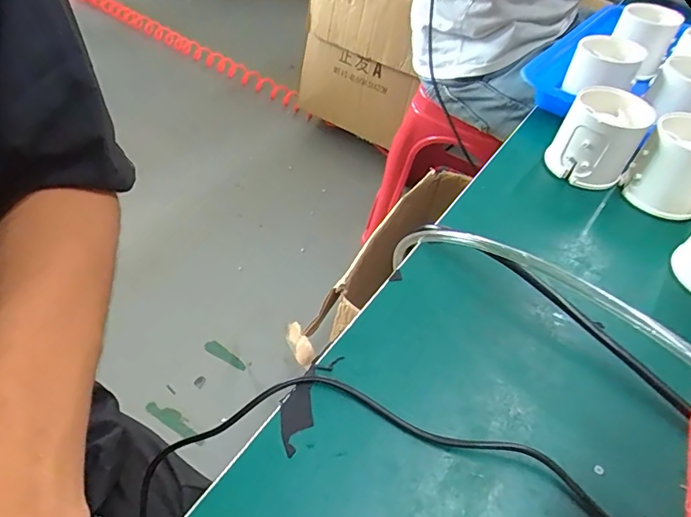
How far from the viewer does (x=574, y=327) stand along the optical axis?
0.263 m

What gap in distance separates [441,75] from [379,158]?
655 millimetres

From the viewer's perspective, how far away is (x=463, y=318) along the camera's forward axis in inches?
10.44

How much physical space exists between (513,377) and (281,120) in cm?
161.5

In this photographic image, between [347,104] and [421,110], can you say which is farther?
[347,104]

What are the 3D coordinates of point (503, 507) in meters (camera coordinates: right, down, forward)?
(0.066, 0.104, 0.199)

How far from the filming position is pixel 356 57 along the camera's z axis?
138.0cm

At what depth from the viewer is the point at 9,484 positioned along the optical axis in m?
0.168

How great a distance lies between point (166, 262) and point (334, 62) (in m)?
0.766

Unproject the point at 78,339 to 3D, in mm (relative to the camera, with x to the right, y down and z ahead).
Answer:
(-129, 39, 231)

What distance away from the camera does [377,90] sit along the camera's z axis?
4.684 ft

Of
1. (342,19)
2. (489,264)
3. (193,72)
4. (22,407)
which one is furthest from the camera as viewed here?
(193,72)

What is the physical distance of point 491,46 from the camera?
805mm

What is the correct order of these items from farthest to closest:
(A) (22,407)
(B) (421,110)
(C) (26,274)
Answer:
(B) (421,110)
(C) (26,274)
(A) (22,407)

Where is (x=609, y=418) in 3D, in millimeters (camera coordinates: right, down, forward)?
(127, 77, 229)

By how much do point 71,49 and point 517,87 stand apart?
27.90 inches

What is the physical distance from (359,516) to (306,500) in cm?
2.2

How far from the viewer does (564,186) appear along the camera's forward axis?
35.1 centimetres

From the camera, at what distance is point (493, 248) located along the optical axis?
24.9cm

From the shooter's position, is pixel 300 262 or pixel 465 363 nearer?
pixel 465 363

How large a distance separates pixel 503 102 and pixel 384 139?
2.292 feet

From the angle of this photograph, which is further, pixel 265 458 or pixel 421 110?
pixel 421 110

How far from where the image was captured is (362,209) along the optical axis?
139.0 centimetres
